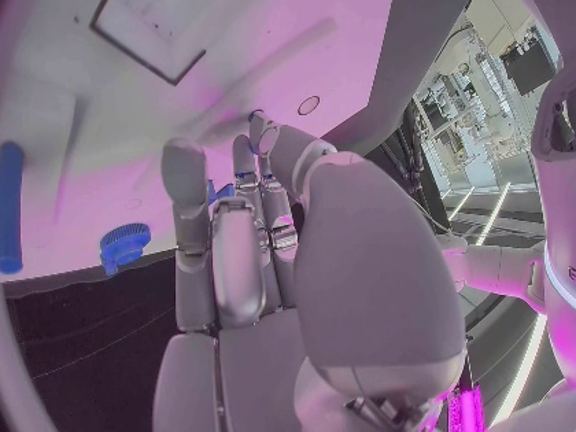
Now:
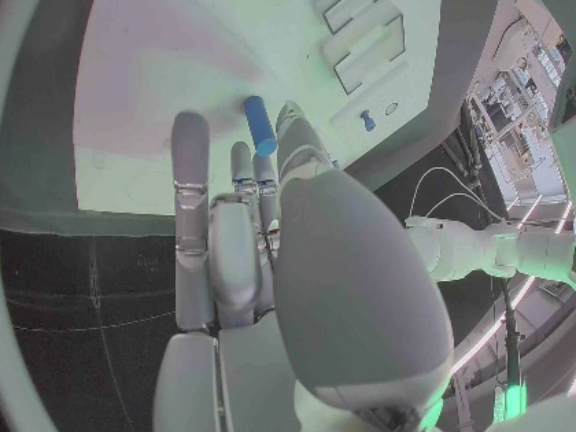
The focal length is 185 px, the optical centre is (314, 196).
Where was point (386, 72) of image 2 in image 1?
[288, 36]
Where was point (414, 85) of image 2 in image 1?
[349, 71]
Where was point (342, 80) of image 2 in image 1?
[143, 56]
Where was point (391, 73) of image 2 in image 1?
[302, 41]
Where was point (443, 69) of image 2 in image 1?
[396, 52]
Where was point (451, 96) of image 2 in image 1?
[399, 93]
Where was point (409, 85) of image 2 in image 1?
[340, 70]
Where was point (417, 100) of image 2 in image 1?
[353, 95]
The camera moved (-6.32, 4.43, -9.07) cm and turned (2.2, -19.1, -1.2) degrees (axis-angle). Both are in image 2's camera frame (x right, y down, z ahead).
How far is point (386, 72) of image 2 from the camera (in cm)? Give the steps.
Same point in image 1: (288, 36)
Lens distortion: too large to triangulate
Depth by eye ~ 17.9 cm
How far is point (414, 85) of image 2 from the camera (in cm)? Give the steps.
Same point in image 1: (349, 71)
Lens distortion: too large to triangulate
Depth by eye ~ 22.6 cm
